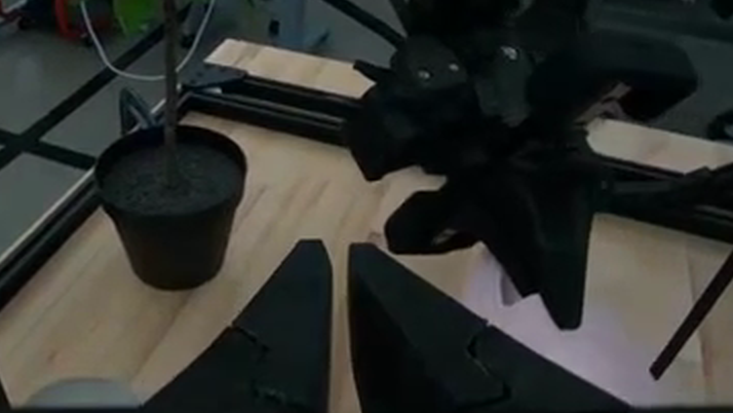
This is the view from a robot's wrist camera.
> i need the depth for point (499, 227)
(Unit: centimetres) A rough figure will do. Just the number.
35
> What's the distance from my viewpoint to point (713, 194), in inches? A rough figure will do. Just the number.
27
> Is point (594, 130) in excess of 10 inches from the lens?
Yes.
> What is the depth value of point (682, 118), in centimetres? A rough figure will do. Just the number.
264
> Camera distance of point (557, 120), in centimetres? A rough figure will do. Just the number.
32
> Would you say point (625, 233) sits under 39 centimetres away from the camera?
No.
